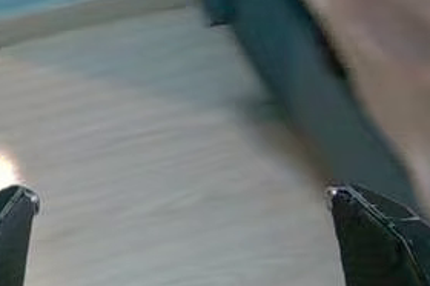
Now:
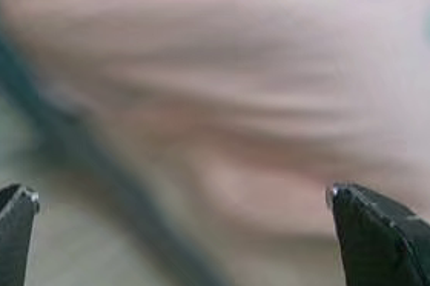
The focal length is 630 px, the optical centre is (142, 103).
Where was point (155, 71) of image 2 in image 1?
out of view
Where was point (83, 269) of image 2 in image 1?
[279, 223]
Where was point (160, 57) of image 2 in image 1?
out of view
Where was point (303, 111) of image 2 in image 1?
out of view
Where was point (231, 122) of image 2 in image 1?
out of view
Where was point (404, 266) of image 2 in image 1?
on the gripper
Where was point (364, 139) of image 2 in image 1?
out of view
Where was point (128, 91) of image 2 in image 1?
out of view
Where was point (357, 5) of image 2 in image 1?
out of view
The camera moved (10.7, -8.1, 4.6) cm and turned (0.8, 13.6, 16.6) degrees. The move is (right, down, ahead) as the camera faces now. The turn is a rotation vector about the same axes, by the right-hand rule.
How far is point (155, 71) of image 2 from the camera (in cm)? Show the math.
Match in image 1: out of view, so can't triangulate
Estimated depth ≈ 45.4 cm
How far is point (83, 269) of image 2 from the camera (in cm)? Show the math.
Match in image 1: (279, 223)
Lens distortion: small
With the camera's turn undone = (279, 223) rotated by (-0.8, -13.6, -16.6) degrees = (158, 207)
Parallax in x = 158 − 83 = 75 px
Pixels from centre = 158 − 142 = 16 px
Depth = (focal length × move right − pixels from centre × move ahead) / parallax = (630 × 10.7 − 16 × 4.6) / 75 = (6741 − 73.6) / 75 = 6667.4 / 75 = 88.9 cm
